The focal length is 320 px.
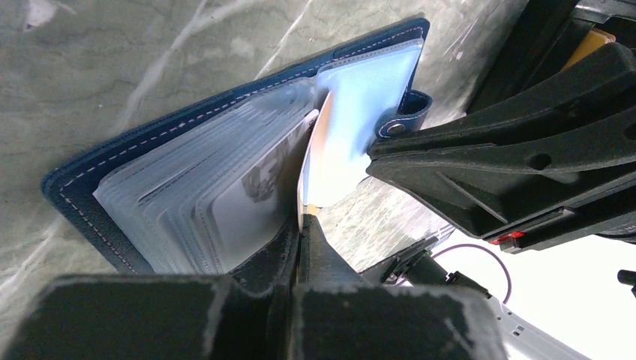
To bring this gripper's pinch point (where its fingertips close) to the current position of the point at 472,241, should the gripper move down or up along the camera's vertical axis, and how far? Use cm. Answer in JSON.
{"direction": "down", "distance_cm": 13.2}

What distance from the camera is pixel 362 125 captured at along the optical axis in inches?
6.49

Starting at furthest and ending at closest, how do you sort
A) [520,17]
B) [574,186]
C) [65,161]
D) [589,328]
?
1. [589,328]
2. [520,17]
3. [574,186]
4. [65,161]

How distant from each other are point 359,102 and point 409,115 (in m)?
0.036

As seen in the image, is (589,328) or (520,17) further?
(589,328)

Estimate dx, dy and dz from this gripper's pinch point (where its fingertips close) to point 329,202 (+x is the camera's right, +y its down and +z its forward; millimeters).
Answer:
(14, -4, 55)

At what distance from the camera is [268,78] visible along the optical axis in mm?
112

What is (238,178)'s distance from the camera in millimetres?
96

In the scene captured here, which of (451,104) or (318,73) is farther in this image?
(451,104)

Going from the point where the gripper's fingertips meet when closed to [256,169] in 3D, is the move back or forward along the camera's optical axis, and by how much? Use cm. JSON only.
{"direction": "back", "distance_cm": 4.8}

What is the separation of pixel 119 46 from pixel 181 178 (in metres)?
0.036

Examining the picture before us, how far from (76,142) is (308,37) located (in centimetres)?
7.8

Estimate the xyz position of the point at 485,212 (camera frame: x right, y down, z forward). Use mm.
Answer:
(97, 18, 186)

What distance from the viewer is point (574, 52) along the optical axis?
208 millimetres

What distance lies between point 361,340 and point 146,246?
87 mm

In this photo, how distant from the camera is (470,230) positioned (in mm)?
189

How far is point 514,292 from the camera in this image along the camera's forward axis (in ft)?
2.456

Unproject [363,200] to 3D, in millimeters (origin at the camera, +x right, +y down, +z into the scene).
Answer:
(36, 15, 256)

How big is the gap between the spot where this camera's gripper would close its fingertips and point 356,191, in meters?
0.091

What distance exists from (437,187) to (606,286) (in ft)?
2.393

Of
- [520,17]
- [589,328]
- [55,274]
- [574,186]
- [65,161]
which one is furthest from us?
[589,328]

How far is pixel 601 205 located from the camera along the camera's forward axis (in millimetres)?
151

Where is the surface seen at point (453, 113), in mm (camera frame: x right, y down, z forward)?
(112, -56, 264)

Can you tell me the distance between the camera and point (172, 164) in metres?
0.092

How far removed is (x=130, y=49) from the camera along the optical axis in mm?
78

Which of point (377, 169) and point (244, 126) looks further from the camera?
point (377, 169)
